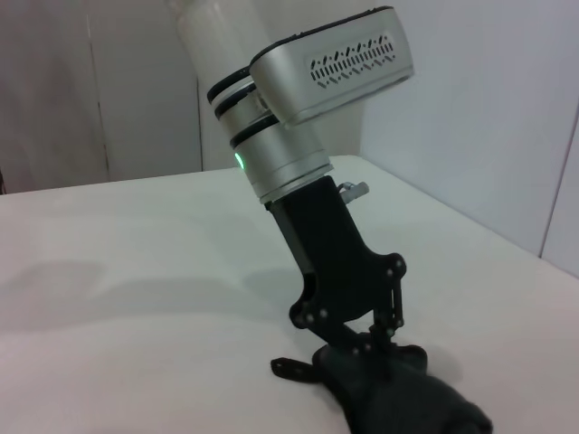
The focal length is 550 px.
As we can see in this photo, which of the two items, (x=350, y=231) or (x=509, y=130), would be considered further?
(x=509, y=130)

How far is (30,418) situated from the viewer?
38.8 centimetres

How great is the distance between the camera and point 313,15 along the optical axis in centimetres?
120.7

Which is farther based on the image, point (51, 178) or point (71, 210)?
point (51, 178)

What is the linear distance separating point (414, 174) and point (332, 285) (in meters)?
0.499

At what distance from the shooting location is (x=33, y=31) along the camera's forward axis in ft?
5.684

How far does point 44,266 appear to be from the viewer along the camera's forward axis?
1.878ft

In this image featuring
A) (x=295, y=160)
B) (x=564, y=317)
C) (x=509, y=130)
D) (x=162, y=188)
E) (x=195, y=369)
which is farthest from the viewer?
(x=162, y=188)

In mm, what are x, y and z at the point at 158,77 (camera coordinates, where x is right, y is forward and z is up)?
(-482, 1944, 500)

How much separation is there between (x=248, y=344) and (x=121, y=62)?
1631mm

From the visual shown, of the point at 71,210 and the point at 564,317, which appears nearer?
the point at 564,317

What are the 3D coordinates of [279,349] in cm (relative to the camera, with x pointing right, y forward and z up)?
(-1.4, 46.7, -11.2)

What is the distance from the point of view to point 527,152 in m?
0.632

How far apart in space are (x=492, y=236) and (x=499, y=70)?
0.657ft

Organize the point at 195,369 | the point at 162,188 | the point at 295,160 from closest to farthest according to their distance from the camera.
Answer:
the point at 295,160
the point at 195,369
the point at 162,188

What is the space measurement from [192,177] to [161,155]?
131.3 cm

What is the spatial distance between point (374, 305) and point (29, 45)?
1.757 meters

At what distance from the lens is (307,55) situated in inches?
12.42

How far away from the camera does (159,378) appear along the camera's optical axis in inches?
16.91

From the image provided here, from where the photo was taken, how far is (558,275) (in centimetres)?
60.4

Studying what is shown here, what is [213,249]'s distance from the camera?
62.2cm

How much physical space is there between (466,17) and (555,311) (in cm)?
37.6

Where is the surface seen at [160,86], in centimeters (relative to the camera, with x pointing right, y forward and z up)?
(-48.0, 196.1, 47.2)
